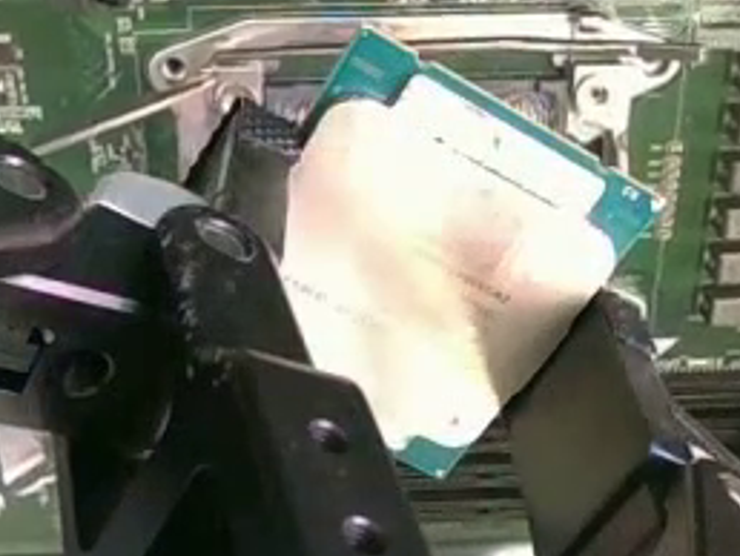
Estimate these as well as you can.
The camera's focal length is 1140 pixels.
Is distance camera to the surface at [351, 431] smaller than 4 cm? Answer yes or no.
no
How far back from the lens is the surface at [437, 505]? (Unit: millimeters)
about 270 mm
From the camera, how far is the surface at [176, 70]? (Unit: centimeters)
about 22 cm
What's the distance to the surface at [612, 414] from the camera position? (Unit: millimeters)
about 138 mm
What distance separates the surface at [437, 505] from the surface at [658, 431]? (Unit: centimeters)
about 14 cm
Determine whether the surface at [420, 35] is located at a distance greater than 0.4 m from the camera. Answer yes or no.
no
